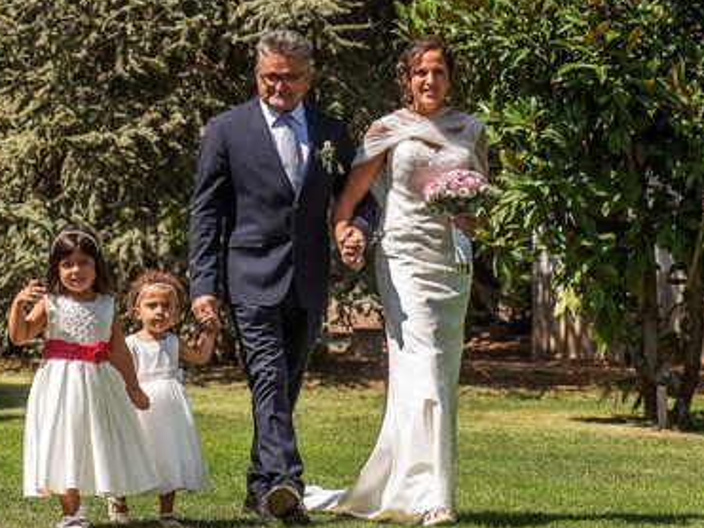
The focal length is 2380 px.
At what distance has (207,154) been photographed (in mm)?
10773

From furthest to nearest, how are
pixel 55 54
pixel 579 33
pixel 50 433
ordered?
pixel 55 54 → pixel 579 33 → pixel 50 433

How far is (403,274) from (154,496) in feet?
7.00

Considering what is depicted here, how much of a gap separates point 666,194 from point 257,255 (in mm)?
9798

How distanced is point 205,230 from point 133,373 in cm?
72

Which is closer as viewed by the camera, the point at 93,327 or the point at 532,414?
the point at 93,327

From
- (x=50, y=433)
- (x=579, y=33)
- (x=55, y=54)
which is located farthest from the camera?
(x=55, y=54)

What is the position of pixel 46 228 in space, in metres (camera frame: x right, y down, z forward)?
(-3.40, -0.39, 26.50)

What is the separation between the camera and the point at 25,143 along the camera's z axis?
26.7m

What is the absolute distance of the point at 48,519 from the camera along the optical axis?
11102 millimetres

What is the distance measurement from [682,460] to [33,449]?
747cm

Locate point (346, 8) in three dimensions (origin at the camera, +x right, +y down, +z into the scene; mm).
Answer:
(-60, -2712, 25313)

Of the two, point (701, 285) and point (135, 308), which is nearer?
point (135, 308)

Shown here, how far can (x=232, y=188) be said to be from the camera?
10886 mm

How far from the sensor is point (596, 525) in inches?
438

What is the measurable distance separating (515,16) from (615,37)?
96 cm

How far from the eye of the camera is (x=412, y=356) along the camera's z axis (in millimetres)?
11139

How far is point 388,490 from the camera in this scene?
11044mm

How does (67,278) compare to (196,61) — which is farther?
(196,61)

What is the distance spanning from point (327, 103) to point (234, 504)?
47.1 ft

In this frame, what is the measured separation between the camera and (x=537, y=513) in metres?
11.8

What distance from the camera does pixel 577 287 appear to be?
20357mm

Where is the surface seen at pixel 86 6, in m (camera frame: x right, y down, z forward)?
(-2.95, -2.86, 26.41)
